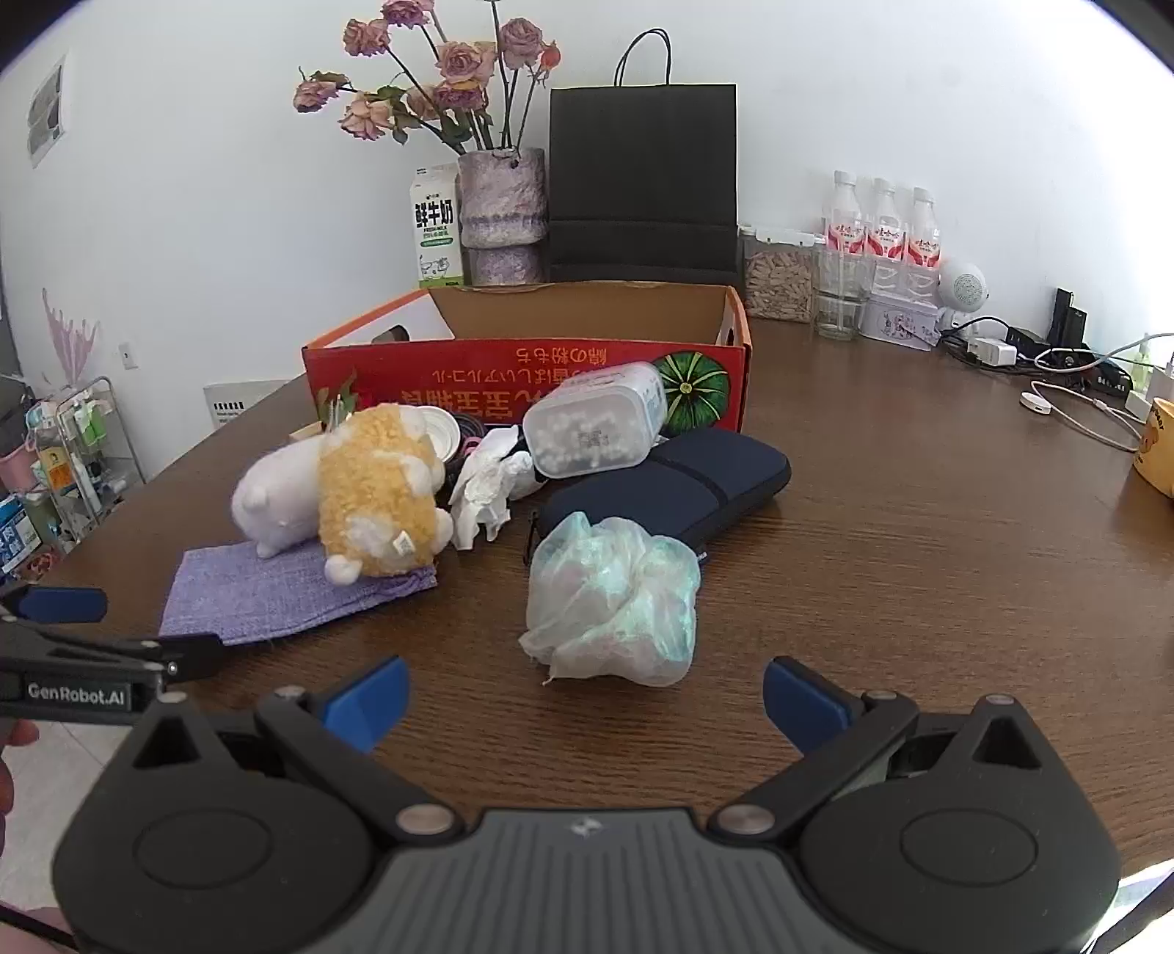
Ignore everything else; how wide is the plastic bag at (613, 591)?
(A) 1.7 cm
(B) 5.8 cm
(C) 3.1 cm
B
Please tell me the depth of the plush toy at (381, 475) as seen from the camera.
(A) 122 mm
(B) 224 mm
B
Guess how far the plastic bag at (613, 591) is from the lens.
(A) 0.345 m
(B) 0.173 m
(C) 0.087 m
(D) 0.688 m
B
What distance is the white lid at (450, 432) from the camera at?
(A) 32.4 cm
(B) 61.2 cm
A
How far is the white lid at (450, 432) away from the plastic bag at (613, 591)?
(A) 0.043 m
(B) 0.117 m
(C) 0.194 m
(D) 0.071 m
C
